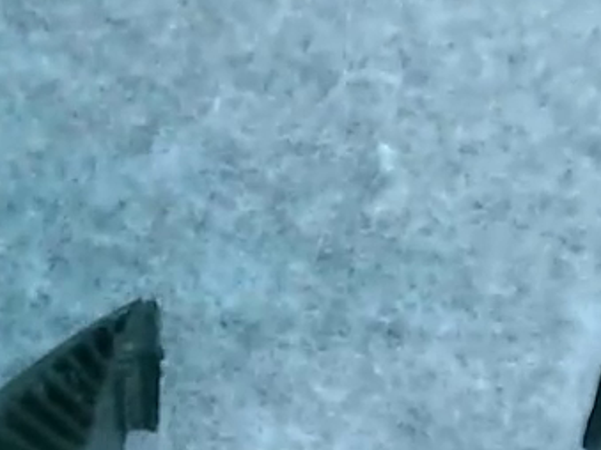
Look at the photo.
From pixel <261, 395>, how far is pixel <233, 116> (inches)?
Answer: Taking depth into account, pixel <261, 395> and pixel <233, 116> are 1.9 inches apart.
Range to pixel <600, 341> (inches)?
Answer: From the viewpoint of this photo, pixel <600, 341> is 5.9 inches away.
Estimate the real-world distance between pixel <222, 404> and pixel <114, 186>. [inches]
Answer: Measured in 3D, the distance from pixel <222, 404> to pixel <114, 186> is 1.6 inches.
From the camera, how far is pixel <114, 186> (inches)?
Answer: From where the picture was taken, pixel <114, 186> is about 5.2 inches away.
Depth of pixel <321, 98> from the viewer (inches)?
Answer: The camera sees pixel <321, 98> at a depth of 5.5 inches.
